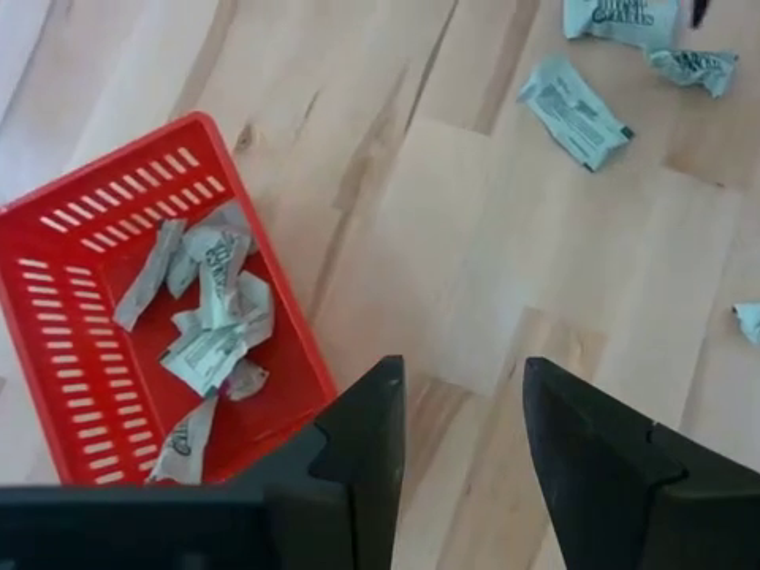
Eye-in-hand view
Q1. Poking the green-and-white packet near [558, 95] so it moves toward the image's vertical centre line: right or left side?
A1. Right

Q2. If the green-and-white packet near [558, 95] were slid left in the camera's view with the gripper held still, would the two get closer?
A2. Yes

